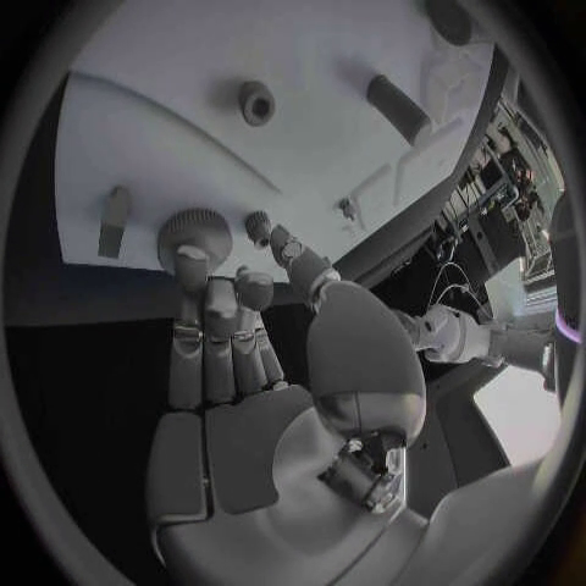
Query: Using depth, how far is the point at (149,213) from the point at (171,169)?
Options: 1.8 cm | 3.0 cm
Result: 3.0 cm
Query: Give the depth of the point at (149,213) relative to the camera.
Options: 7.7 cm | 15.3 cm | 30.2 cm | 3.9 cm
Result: 7.7 cm
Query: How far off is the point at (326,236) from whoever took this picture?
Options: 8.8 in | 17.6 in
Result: 8.8 in
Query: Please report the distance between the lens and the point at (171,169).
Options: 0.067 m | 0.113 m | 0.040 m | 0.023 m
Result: 0.067 m
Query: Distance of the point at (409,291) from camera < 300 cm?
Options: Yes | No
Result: Yes
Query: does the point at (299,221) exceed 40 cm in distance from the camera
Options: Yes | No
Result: No
